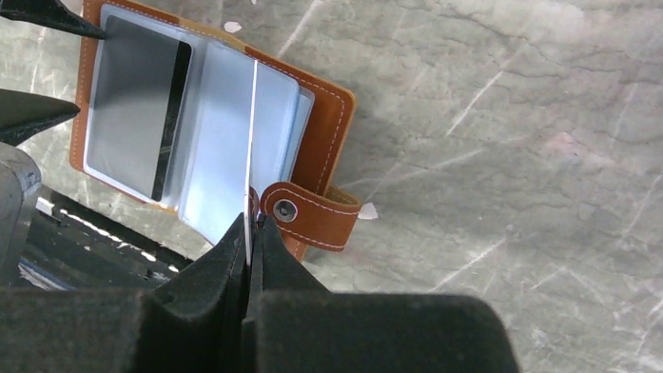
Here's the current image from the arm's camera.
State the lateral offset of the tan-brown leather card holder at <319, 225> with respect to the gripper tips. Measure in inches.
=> right by 1.0
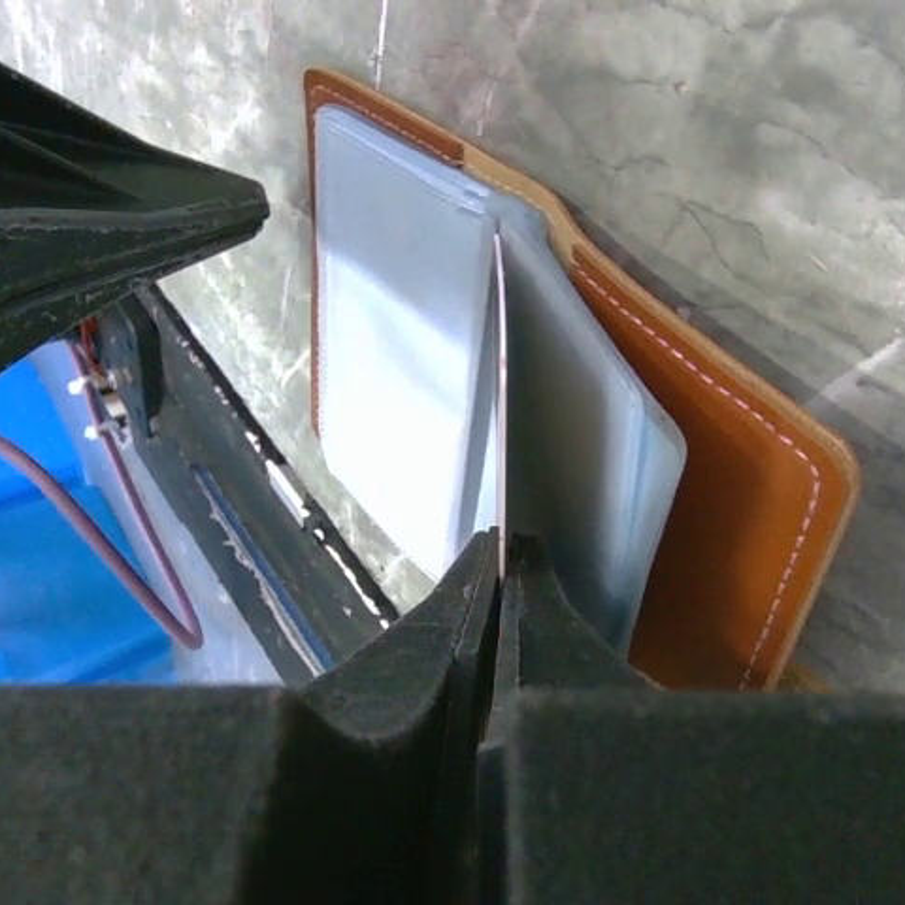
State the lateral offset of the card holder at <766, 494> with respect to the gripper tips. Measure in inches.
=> right by 1.5
